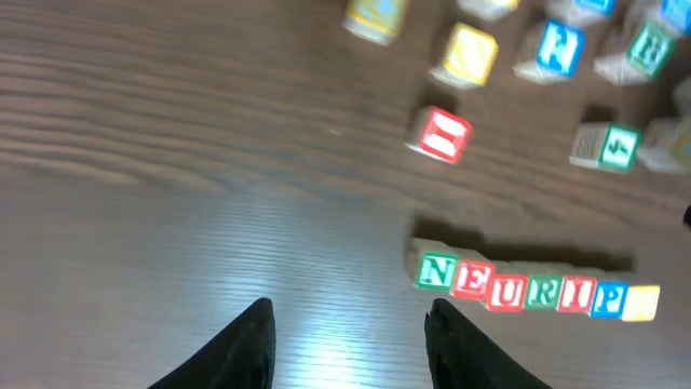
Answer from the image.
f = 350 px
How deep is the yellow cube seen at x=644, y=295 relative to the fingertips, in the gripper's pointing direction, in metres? About 0.152 metres, forward only.
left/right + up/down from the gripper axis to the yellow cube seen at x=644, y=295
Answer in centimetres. Go 24.6 centimetres right and 13.0 centimetres down.
